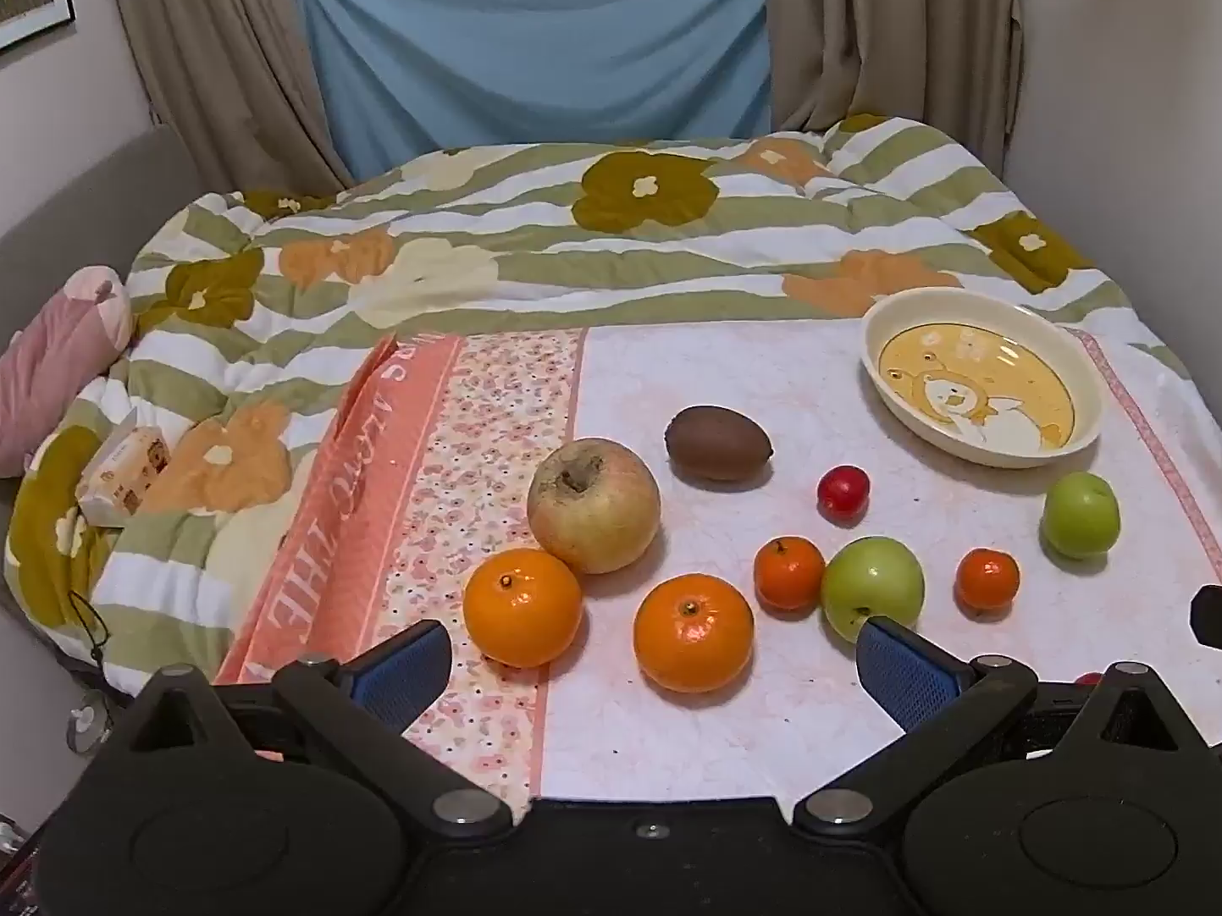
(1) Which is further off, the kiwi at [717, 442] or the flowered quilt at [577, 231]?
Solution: the flowered quilt
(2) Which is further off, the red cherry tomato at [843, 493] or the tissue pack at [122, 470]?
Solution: the tissue pack
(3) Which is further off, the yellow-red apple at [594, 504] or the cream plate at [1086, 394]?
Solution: the cream plate
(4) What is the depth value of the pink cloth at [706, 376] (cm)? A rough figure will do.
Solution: 47 cm
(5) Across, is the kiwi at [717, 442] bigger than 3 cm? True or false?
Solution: true
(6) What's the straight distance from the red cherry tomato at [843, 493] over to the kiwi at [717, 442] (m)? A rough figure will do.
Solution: 0.08 m
